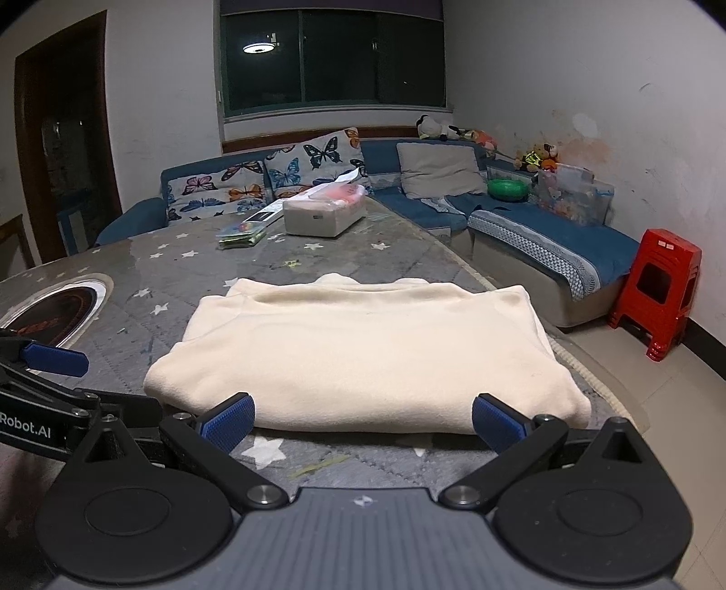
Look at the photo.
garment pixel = [363, 350]
